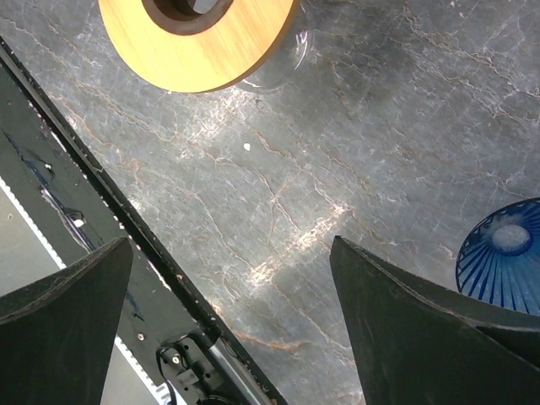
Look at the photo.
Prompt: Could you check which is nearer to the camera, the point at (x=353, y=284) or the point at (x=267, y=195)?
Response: The point at (x=353, y=284)

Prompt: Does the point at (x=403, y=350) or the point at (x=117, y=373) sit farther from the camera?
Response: The point at (x=117, y=373)

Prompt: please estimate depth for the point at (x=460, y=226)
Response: Around 31.1 centimetres

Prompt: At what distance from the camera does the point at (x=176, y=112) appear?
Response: Around 36.2 centimetres

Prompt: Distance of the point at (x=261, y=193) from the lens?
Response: Around 35.4 centimetres

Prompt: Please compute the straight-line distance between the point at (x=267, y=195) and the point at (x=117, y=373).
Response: Around 32.9 centimetres

